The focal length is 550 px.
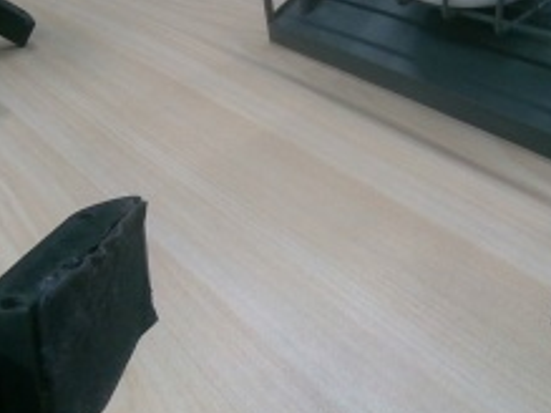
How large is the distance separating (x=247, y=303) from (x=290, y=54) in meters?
0.184

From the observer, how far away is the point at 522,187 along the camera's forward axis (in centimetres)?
22.1

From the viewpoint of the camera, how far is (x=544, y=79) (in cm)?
23.7

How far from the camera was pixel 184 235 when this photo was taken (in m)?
0.228

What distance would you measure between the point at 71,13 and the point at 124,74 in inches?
5.00

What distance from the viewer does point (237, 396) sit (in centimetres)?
17.4

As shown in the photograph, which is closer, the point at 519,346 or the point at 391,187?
the point at 519,346

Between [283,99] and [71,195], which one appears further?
[283,99]

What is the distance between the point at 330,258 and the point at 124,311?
0.128 m

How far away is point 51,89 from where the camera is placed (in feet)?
1.111

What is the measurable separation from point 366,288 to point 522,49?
0.145 m

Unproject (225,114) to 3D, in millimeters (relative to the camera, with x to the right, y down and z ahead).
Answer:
(-26, -49, 291)

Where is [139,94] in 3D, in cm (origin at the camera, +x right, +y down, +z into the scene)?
(-7.8, -6.5, 31.9)

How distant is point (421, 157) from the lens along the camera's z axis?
24.3 cm

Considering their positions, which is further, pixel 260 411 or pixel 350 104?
pixel 350 104

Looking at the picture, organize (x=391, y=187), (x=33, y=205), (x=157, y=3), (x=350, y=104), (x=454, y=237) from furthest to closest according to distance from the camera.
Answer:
(x=157, y=3) > (x=350, y=104) > (x=33, y=205) > (x=391, y=187) > (x=454, y=237)

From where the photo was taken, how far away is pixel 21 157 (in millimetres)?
289

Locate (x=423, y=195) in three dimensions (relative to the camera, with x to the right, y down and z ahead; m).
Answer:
(0.062, -0.005, 0.226)

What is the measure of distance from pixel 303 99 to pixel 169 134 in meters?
0.073

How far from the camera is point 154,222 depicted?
0.236m

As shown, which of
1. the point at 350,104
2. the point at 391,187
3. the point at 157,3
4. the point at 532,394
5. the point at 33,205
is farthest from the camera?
the point at 157,3

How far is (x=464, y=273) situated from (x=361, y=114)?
0.109 m

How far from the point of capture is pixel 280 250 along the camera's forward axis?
0.215 m
